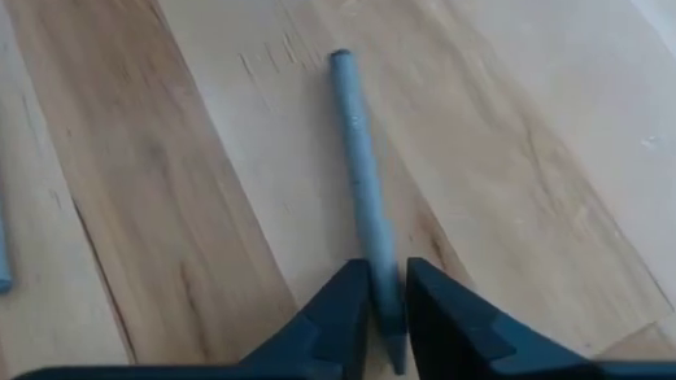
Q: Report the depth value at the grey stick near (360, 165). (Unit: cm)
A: About 10.2 centimeters.
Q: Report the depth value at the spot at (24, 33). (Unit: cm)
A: About 12.1 centimeters.
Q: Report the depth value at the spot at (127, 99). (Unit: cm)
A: About 11.6 centimeters.
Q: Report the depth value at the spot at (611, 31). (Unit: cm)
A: About 11.8 centimeters.
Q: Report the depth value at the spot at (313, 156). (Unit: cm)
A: About 11.1 centimeters.
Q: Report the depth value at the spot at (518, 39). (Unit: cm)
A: About 11.8 centimeters.
